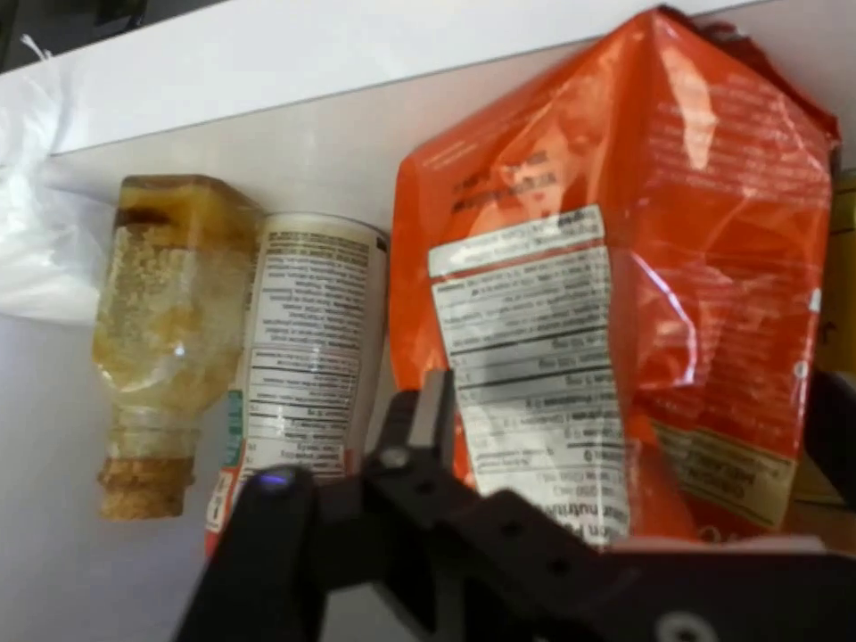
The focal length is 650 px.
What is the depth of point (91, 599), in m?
0.323
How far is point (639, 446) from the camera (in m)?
0.157
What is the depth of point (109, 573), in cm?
33.0
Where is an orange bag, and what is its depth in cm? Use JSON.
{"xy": [613, 210], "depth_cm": 15.0}
